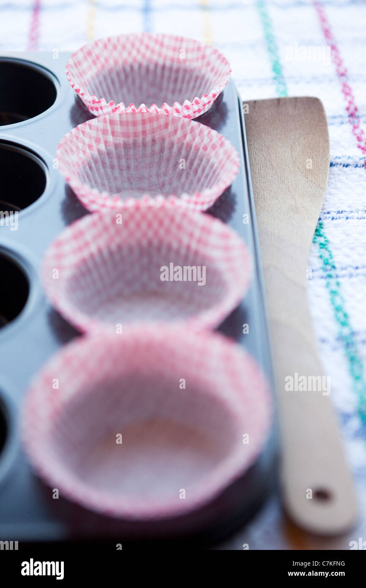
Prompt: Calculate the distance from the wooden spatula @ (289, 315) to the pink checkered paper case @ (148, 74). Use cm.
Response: approx 13.7 cm

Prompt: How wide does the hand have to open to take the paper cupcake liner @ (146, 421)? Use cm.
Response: Looks like 7.7 cm.

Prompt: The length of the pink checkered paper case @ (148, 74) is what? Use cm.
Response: Probably 7.0 cm.

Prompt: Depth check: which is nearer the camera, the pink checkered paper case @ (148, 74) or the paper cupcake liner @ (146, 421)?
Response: The paper cupcake liner sits closer.

